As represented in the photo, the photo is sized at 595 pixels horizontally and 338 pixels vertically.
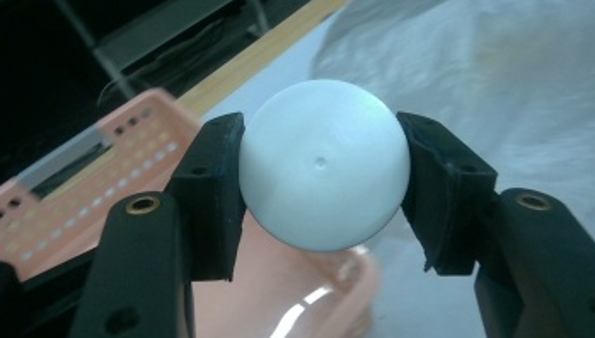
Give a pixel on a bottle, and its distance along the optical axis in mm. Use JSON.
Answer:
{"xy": [326, 166], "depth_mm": 84}

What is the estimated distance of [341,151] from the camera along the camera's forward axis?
0.085 meters

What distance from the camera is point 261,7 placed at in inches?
70.02

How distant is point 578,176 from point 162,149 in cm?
36.6

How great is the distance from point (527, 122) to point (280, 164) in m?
0.310

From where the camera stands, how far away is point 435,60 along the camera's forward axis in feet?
1.306

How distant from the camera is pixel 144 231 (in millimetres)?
65

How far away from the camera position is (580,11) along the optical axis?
0.389m

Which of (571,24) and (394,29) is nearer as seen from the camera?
(571,24)

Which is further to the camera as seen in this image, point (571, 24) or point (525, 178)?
point (571, 24)

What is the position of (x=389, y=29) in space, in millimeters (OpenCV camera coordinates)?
(115, -173, 459)

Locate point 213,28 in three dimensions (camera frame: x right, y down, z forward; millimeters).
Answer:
(-417, -702, 1845)

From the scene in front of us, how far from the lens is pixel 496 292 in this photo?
0.223ft

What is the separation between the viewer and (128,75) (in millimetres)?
1578

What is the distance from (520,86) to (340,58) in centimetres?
19.9

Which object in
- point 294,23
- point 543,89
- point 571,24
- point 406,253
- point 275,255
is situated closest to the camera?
point 406,253

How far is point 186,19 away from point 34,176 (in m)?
1.534

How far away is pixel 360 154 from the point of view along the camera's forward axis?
0.277ft
